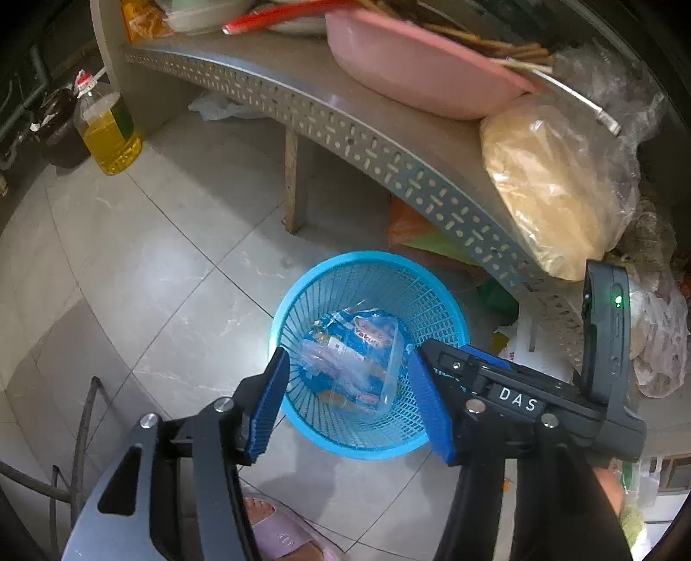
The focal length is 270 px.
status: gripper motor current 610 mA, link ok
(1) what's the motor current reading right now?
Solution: 610 mA
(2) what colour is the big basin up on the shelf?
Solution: the basin is pink.
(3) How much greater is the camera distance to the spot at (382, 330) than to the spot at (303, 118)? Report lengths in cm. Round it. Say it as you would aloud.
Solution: twenty-two centimetres
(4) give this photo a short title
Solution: gripper reaching over a floor basket
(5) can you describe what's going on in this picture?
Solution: a black gripper with two padded fingers is held over a plastic basket with some plastic packaging in it, on a grey tiled floor. above it there's a low metal shelf with a pink basin and bagged items, and a bottle of yellow liquid stands off to the left. part of someone's foot in a slipper shows at the bottom.
